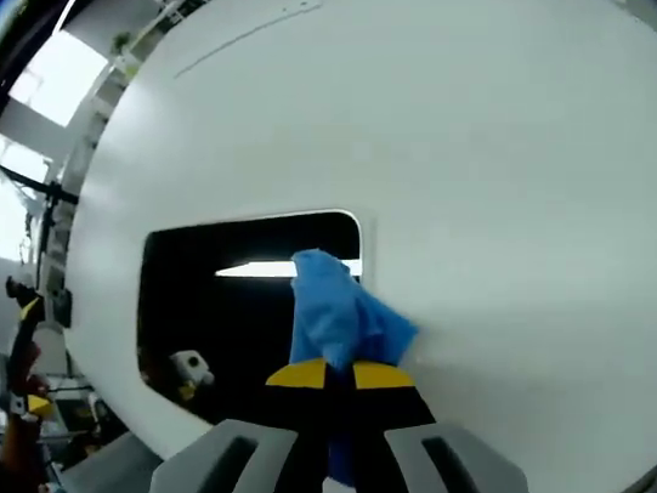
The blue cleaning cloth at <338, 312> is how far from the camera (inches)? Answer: 4.2 inches
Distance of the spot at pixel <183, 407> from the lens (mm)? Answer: 161 millimetres
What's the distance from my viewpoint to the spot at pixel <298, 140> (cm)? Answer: 17.9 centimetres
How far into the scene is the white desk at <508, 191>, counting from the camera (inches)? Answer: 4.7 inches
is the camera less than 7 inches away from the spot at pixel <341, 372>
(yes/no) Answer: Yes
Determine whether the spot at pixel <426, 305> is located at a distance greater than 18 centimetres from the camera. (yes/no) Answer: No
